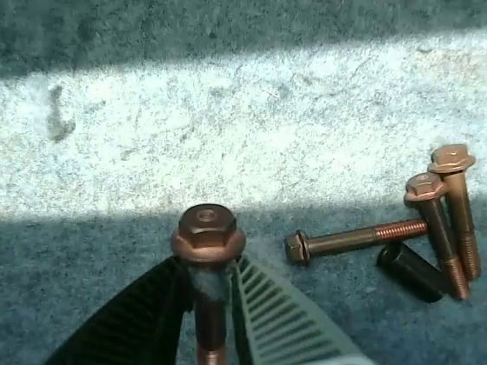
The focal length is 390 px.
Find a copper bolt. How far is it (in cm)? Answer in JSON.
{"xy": [302, 248], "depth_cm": 20.0}
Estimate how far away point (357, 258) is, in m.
0.212
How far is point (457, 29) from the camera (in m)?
0.187
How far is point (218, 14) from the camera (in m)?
0.191
